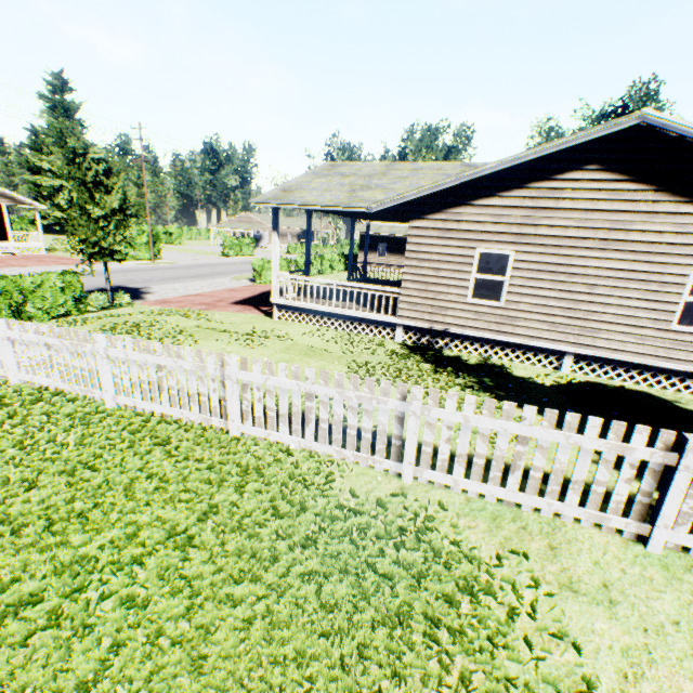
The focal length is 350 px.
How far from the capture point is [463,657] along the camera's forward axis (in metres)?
2.40

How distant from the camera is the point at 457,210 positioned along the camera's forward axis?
10.1 meters

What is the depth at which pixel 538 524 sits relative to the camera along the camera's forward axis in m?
3.61

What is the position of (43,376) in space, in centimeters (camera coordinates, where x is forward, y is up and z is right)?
(617, -53, -539)

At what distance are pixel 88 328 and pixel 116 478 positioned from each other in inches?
346

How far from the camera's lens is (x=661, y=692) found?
2291mm

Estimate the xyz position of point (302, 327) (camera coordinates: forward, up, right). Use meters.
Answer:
(12.75, 0.70, -1.61)

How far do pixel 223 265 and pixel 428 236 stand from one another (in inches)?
1208

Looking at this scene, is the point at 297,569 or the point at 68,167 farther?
the point at 68,167

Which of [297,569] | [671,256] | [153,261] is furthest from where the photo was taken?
[153,261]

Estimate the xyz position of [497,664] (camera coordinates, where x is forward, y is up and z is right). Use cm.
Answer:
(234, -214, 102)

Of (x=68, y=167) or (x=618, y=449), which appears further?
(x=68, y=167)

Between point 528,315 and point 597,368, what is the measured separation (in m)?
2.38

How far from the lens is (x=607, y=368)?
9727 mm

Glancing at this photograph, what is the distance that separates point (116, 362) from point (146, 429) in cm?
123

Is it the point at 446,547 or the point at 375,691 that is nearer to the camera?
the point at 375,691

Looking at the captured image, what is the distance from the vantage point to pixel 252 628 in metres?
2.45

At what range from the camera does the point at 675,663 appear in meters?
2.46

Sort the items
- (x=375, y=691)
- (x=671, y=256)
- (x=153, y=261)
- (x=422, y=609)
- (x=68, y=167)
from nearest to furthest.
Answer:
(x=375, y=691) → (x=422, y=609) → (x=671, y=256) → (x=68, y=167) → (x=153, y=261)

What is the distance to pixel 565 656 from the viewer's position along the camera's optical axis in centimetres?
245

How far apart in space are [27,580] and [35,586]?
17cm

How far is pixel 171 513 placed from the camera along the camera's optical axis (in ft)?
11.2

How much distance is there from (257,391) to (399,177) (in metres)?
11.5
